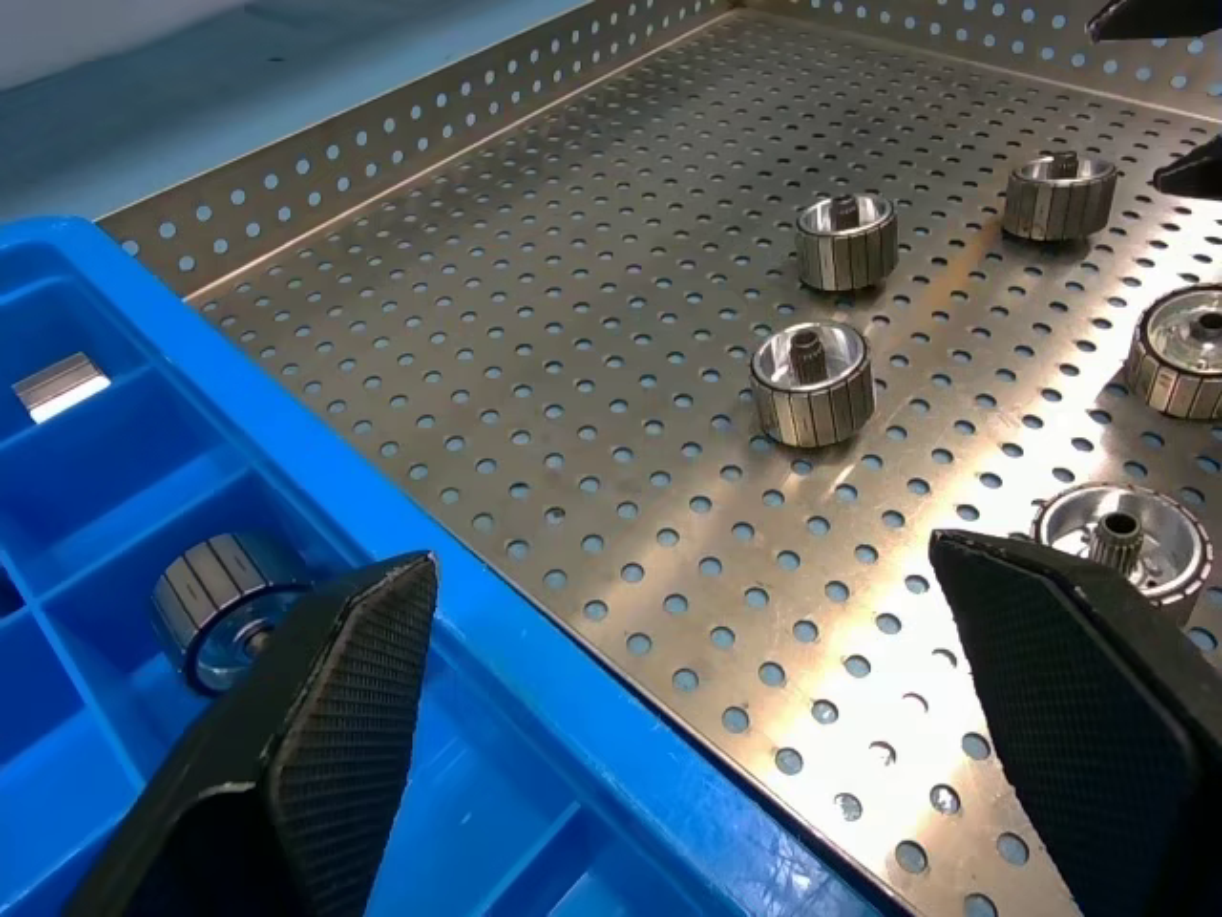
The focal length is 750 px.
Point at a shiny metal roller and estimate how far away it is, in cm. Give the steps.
Position in the image: (812, 377)
Opposite edges: (805, 323), (820, 446)
Span in the image = √((820 - 805)² + (446 - 323)²) = 124 px
True span ≈ 4.0 cm
Distance = focal length × true span / span in the image = 750 × 4.0 / 124 = 24.2 cm
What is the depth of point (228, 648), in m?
0.158
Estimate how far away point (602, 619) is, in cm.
20.1
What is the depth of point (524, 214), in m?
0.352
